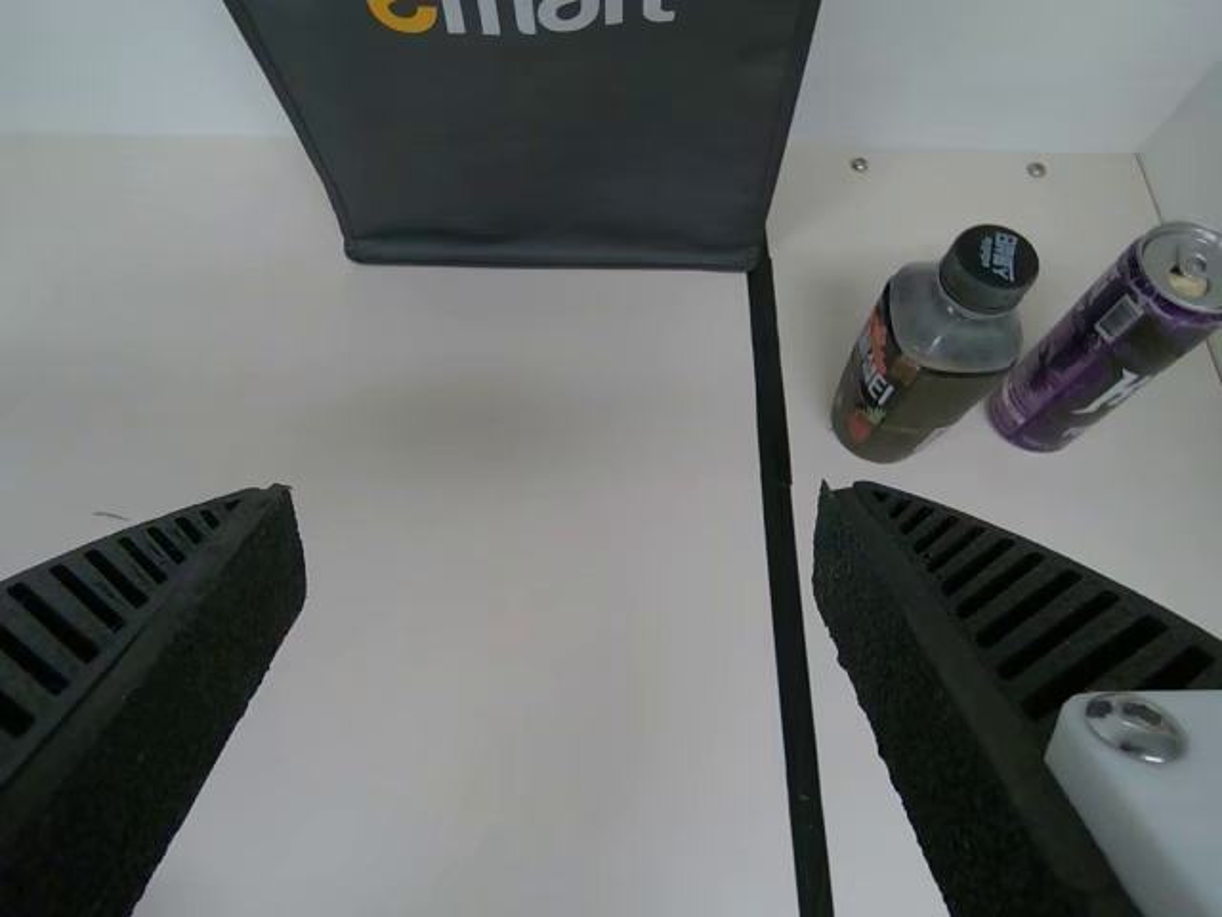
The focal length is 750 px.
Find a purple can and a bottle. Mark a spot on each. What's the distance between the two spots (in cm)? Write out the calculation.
Purple can: at (1156, 304), depth ≈ 36.1 cm
Bottle: at (940, 342), depth ≈ 37.1 cm
Gap across the image ≈ 10.3 cm
Depth gap = 37.1 − 36.1 = 1.0 cm
Total distance = √(gap across the image² + depth gap²) = √(10.3² + 1.0²) = 10.3 cm
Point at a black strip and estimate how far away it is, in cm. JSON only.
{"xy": [766, 342], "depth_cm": 52.1}
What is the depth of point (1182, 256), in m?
0.366
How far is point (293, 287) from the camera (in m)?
0.534
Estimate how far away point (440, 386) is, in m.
0.501
